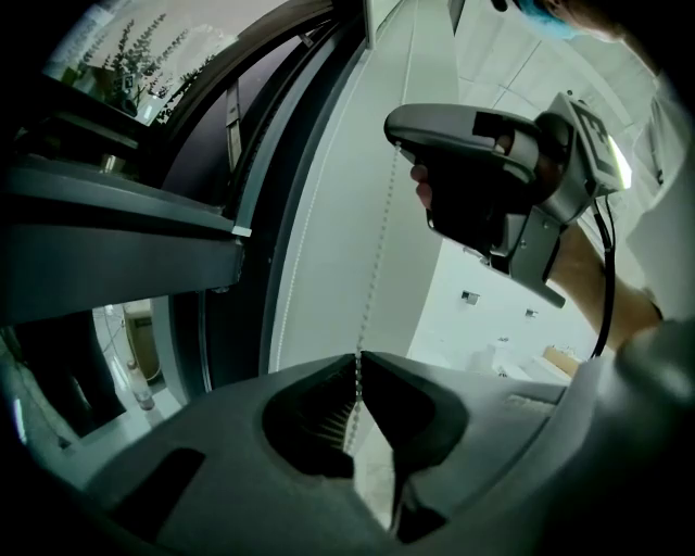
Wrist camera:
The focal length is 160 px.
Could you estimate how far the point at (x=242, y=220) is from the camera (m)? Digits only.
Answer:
0.183
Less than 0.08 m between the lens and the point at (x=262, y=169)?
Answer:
no
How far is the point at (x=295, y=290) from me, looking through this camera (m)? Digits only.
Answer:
0.259
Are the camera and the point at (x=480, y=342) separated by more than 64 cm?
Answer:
yes
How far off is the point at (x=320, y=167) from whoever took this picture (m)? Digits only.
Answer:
0.234
